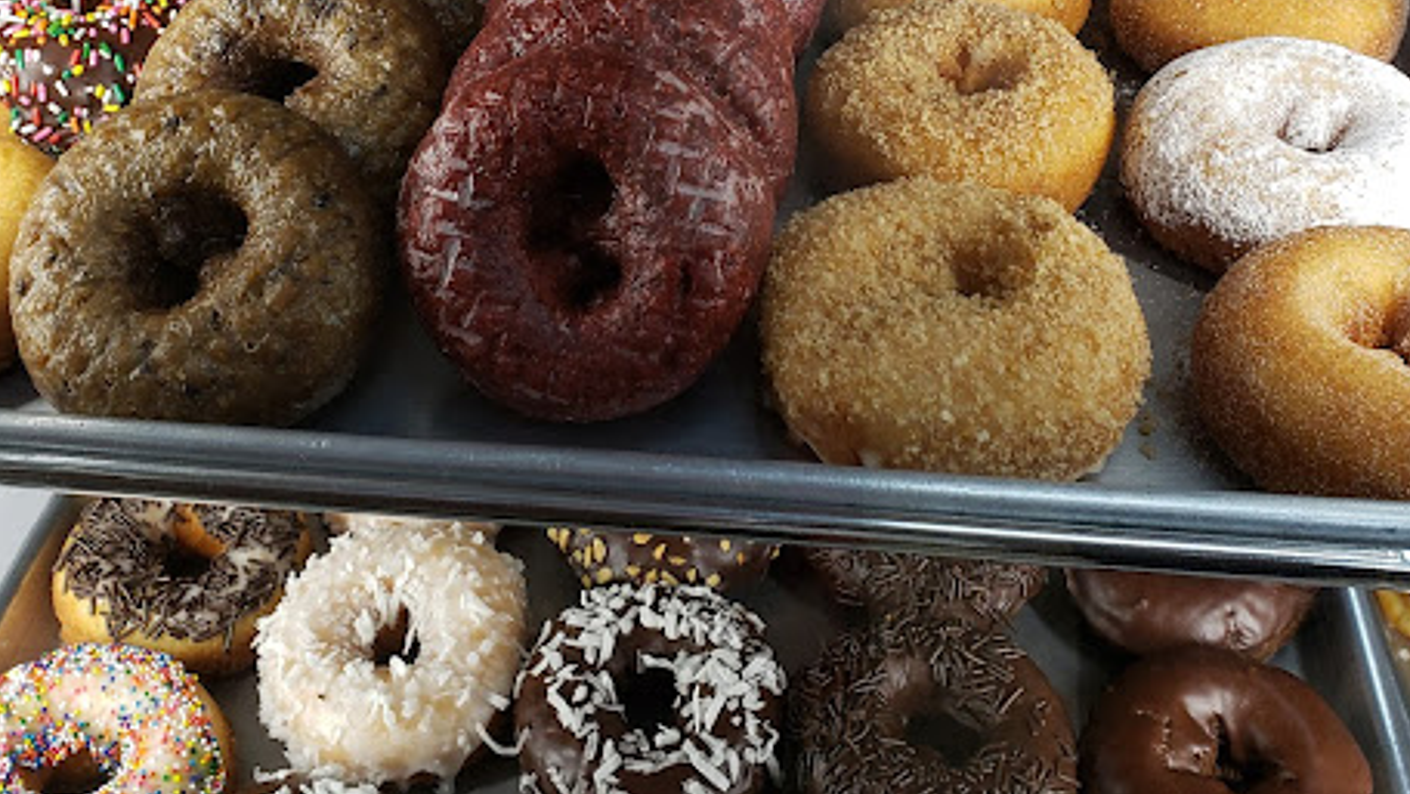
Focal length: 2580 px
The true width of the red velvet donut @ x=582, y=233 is 8.3 centimeters.
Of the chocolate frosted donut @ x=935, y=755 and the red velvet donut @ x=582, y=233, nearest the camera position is the red velvet donut.
